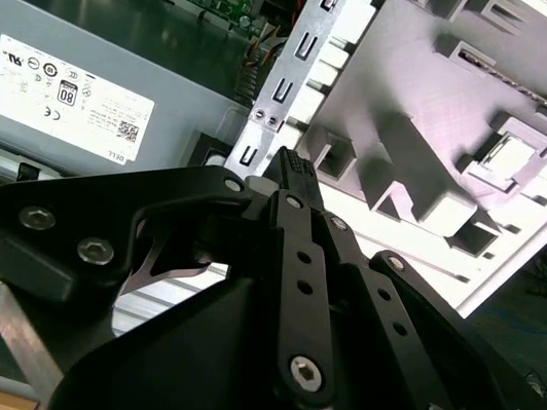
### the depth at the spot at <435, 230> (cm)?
26.2 centimeters

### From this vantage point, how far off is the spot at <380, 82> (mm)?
351 millimeters

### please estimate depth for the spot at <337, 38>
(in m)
0.338 meters

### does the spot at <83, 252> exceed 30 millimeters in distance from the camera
Yes

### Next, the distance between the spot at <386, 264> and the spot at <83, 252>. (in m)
0.082 meters

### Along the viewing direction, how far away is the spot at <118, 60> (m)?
0.193 meters

